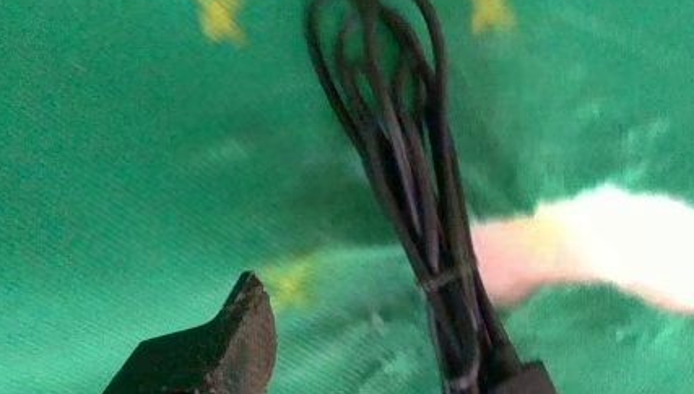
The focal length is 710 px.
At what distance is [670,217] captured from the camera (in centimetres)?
18.4

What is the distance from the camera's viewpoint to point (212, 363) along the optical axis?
115 millimetres

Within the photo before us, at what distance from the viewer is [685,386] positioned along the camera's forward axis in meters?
0.18

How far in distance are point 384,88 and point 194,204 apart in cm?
5.5

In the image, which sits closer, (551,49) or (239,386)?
(239,386)

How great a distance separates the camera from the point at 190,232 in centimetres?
18.4

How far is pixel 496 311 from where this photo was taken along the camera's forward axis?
183 mm

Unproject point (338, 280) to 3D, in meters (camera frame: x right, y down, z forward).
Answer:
(-0.002, 0.022, 0.184)

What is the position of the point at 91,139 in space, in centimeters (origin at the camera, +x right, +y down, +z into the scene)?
(-6.1, -1.4, 18.4)

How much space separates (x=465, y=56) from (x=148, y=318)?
10.4cm

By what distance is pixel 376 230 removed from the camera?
184 mm

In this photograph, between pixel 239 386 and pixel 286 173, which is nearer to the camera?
pixel 239 386

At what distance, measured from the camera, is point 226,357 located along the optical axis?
12.0 centimetres

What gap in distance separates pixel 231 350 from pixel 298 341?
0.06 metres

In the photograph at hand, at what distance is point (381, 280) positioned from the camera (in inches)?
7.23

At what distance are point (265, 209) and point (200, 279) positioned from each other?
2.4 centimetres

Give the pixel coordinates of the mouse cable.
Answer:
(442, 259)
